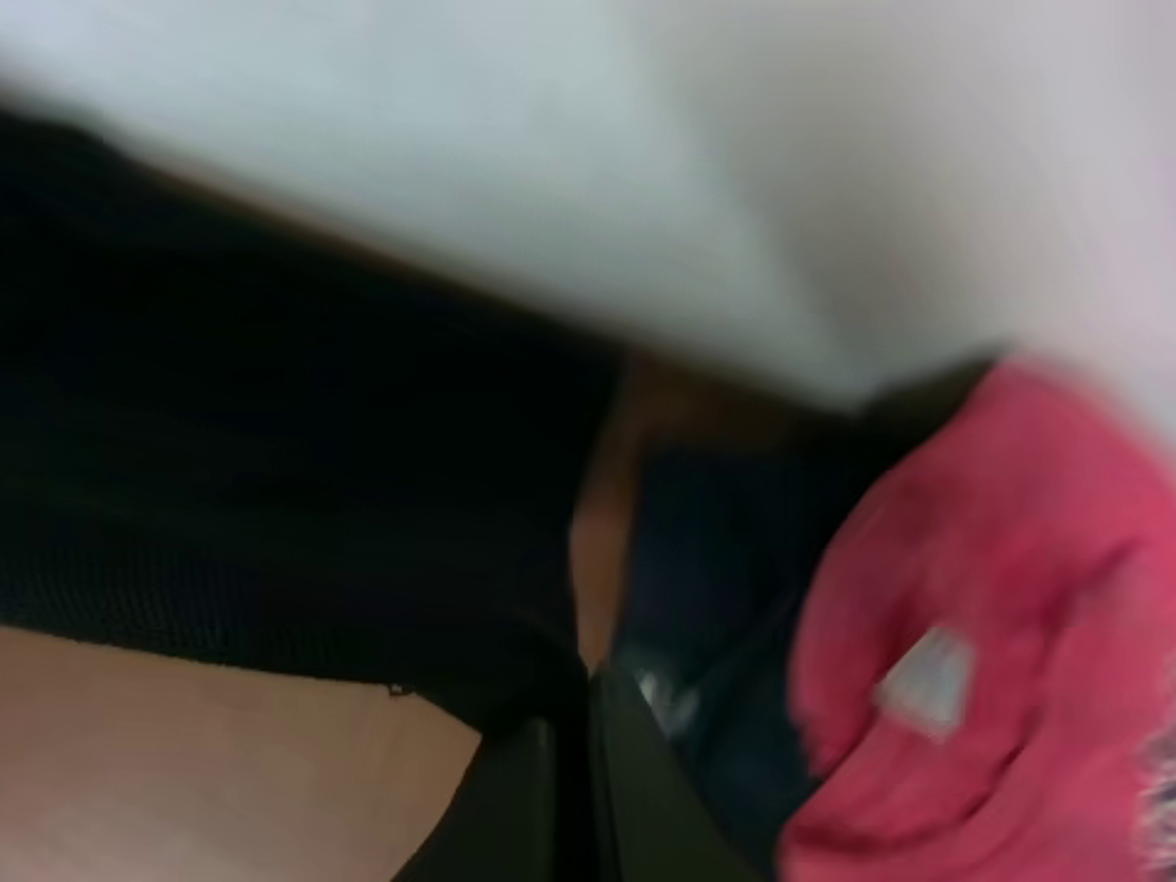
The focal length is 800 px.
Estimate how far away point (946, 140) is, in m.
0.27
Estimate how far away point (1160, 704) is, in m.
0.31
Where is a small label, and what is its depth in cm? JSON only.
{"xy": [924, 687], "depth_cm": 29.4}
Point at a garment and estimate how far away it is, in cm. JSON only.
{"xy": [1032, 550], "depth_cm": 31.8}
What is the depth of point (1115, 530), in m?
0.31
